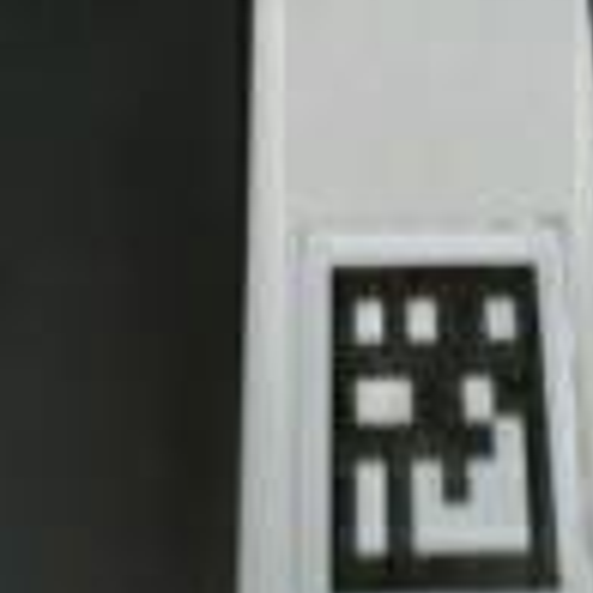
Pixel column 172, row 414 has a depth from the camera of 0.177 m.
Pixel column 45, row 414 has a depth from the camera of 0.177 m.
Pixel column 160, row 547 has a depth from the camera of 0.175 m.
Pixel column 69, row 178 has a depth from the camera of 0.182 m.
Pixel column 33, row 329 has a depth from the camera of 0.179 m.
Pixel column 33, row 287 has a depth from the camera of 0.180 m.
